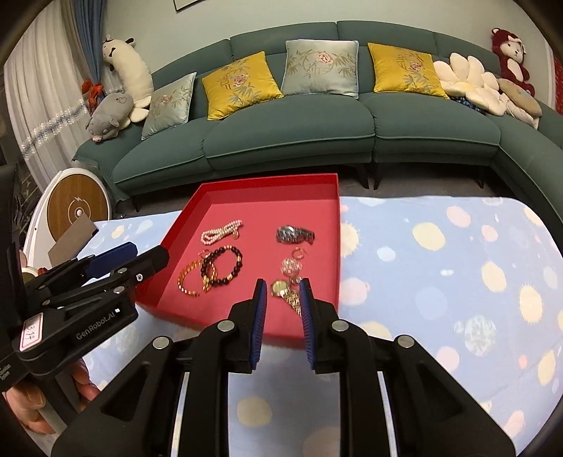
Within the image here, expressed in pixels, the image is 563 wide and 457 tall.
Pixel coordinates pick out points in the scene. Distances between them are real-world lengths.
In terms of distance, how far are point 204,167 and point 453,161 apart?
1.11 meters

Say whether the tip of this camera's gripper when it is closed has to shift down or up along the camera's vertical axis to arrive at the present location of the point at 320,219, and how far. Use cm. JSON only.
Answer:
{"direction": "up", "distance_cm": 4.9}

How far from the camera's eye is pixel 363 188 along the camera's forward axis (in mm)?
971

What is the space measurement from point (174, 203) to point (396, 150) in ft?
4.07

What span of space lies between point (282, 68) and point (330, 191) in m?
1.10

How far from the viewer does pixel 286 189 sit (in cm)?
34.7

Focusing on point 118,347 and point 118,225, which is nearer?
point 118,347

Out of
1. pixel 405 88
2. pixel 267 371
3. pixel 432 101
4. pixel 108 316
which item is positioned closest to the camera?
pixel 108 316

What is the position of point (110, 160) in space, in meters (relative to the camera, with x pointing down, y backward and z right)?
(-0.420, -0.975, -1.055)

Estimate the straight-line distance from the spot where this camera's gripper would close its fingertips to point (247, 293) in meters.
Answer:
0.14

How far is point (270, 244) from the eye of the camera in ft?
0.99

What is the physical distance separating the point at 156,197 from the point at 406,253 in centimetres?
155.5

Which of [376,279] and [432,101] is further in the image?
[432,101]

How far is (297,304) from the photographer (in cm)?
22.1

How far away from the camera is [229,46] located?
104.6cm

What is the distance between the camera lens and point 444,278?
203 mm

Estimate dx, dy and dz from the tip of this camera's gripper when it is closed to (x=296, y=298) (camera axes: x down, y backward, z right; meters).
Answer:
(0.039, -0.095, 0.015)

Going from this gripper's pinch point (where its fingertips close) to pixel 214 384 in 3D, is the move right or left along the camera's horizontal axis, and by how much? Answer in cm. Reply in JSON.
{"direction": "left", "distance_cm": 2.0}

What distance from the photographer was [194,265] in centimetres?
29.4

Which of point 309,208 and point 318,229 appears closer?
point 318,229

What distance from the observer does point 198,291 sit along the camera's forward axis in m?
0.26

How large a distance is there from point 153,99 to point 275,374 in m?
1.68

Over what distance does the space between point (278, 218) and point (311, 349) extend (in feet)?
0.90

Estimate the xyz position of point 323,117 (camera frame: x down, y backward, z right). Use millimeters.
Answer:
(-421, -741, 159)

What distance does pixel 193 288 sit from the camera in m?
0.27

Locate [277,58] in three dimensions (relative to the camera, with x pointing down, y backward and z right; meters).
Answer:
(-1.030, -1.018, -0.025)

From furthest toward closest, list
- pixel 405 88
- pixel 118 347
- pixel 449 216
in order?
1. pixel 405 88
2. pixel 449 216
3. pixel 118 347
